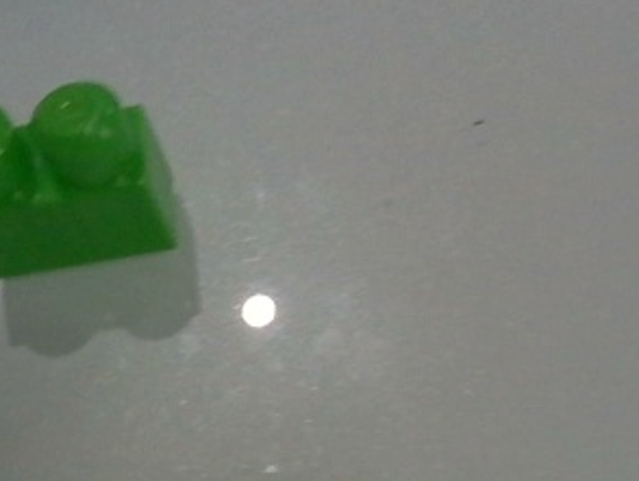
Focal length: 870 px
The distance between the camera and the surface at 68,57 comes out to 34.7 cm.
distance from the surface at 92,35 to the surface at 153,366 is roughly 14.7 cm
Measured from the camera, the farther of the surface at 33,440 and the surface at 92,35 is the surface at 92,35.
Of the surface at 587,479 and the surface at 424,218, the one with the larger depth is the surface at 424,218.
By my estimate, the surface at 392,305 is 28.0 cm from the camera.
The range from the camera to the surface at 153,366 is 27.6 cm.
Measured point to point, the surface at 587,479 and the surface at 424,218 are 10.1 cm apart.
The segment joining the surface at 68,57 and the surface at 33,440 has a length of 15.5 cm.
